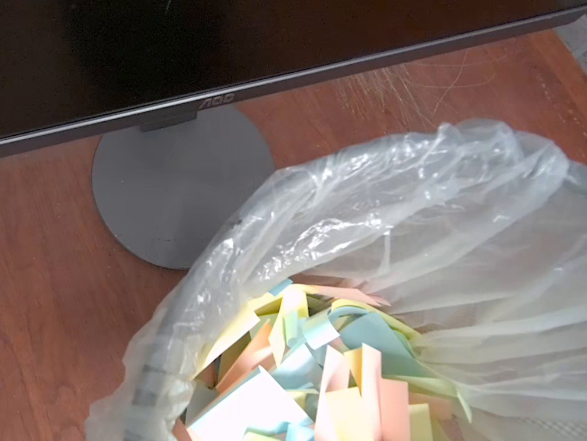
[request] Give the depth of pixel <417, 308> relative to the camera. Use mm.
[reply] 267
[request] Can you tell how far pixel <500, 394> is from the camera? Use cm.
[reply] 26.5
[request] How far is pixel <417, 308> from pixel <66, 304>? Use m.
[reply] 0.289
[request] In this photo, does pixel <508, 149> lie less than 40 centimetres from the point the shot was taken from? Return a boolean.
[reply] true
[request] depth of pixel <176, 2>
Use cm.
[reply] 17.3
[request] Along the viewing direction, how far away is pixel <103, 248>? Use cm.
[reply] 35.0
